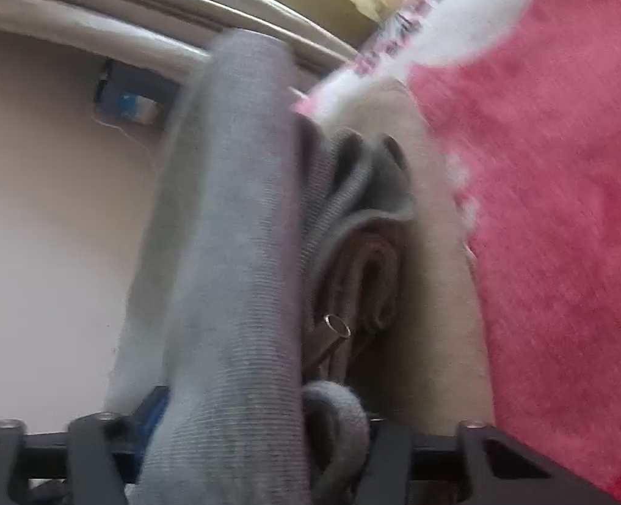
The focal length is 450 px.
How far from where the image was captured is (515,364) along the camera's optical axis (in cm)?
14.2

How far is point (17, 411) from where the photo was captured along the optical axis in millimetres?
755

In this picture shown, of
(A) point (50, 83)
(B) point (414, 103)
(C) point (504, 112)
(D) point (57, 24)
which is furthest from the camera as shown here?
(A) point (50, 83)

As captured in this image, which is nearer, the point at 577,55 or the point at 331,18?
the point at 577,55

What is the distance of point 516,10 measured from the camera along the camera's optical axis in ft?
0.614

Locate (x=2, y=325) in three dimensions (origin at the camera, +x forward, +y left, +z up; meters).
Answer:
(0.800, 0.657, -0.150)

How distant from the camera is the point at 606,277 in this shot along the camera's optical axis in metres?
0.124

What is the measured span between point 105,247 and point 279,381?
104.1 centimetres

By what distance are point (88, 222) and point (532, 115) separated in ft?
3.431

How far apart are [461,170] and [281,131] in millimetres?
105

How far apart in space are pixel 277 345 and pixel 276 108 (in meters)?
0.067

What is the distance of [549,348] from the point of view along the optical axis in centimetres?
13.4

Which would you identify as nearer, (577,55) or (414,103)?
(577,55)

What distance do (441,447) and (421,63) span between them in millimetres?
217

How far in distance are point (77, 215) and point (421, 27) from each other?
38.39 inches

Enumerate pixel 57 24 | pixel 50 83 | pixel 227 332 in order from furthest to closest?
pixel 50 83 > pixel 57 24 > pixel 227 332

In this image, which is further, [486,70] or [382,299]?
[486,70]

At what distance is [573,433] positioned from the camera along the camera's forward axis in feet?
0.378

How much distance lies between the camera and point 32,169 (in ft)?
3.150

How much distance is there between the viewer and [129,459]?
0.081m

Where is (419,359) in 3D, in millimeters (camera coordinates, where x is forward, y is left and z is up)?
(147, -37, -35)

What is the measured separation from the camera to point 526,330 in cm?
14.4

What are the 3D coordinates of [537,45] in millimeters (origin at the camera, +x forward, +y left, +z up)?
(172, -106, 94)
